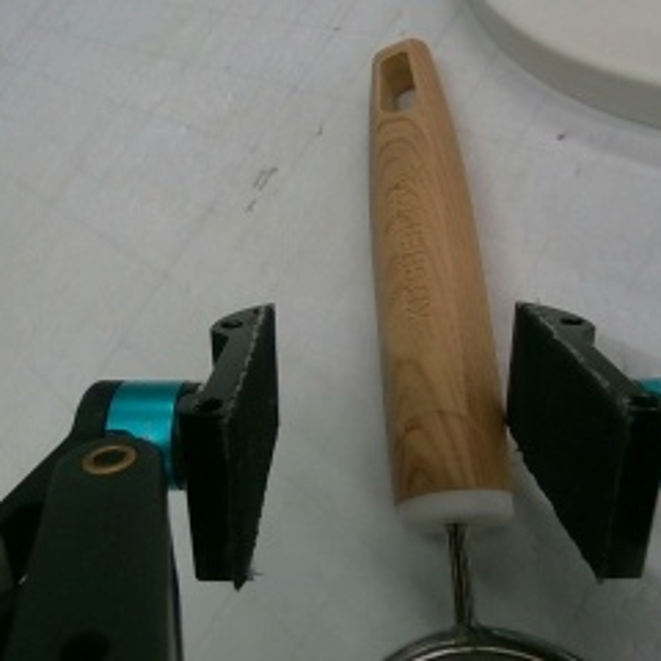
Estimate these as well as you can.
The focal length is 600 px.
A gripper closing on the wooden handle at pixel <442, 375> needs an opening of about 0.023 meters.
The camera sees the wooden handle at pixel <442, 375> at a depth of 0.111 meters.
